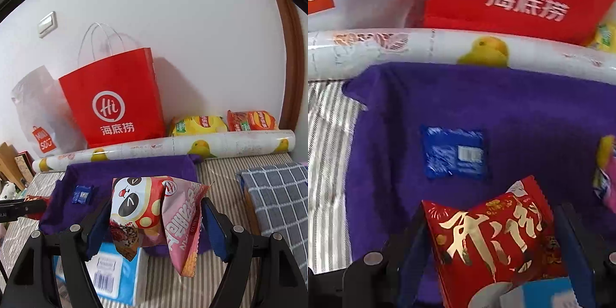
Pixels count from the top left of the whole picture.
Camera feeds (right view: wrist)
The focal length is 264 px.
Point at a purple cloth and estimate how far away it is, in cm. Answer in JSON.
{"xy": [520, 117], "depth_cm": 29.1}
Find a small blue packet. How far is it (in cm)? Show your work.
Position in the image: (454, 158)
Edge pixels: (423, 152), (485, 153)
Apparent size = sqrt((485 - 423)^2 + (153 - 152)^2) = 62 px
Physical size ≈ 5.6 cm
Depth = focal length * physical size / apparent size = 264 * 5.6 / 62 = 23.8 cm
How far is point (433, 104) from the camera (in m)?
0.26
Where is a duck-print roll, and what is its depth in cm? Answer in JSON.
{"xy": [456, 53], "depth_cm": 25.1}
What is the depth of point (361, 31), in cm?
21.9
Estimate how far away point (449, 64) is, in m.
0.26
